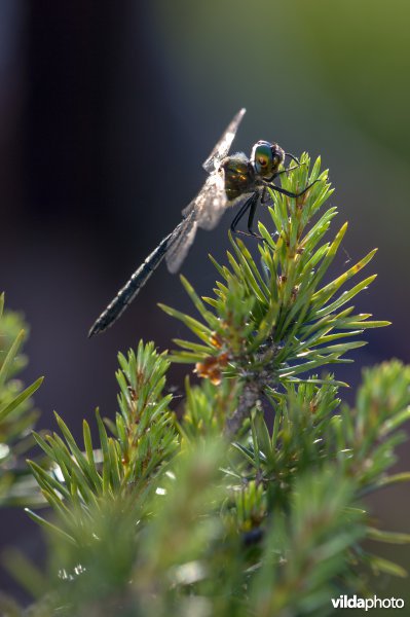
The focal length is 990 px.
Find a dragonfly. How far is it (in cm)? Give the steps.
Position in the image: (212, 209)
Opposite edges: (88, 334), (275, 143)
Size in pixels = √((275 - 88)² + (334 - 143)²) = 267 px
Actual size ≈ 4.7 cm
Distance = focal length × actual size / size in pixels = 990 × 4.7 / 267 = 17.4 cm
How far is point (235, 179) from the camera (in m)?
0.17
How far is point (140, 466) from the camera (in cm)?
11.3
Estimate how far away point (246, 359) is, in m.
0.12
